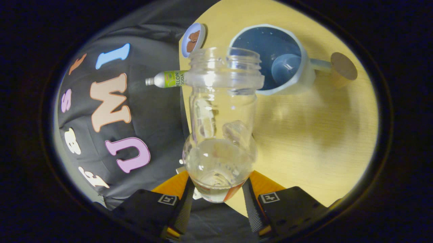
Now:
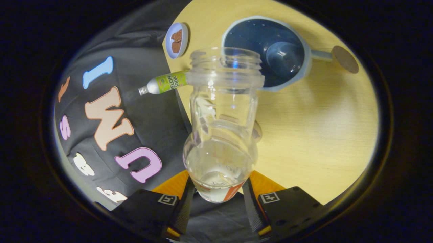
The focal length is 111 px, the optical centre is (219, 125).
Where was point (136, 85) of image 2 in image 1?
[145, 76]
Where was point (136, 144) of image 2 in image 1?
[130, 133]
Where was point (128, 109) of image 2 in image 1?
[131, 97]
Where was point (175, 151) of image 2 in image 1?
[166, 148]
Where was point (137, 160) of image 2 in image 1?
[126, 149]
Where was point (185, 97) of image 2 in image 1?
[187, 97]
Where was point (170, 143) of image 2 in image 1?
[163, 139]
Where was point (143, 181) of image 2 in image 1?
[127, 171]
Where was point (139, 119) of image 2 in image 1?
[139, 110]
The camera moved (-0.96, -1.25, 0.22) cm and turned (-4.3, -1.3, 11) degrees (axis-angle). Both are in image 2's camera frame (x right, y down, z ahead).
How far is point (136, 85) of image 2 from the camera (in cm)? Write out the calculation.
In image 1: (145, 76)
Lens distortion: too large to triangulate
Depth by eye ≈ 46.9 cm
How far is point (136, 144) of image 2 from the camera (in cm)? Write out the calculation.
In image 1: (130, 133)
Lens distortion: too large to triangulate
Depth by eye ≈ 52.9 cm
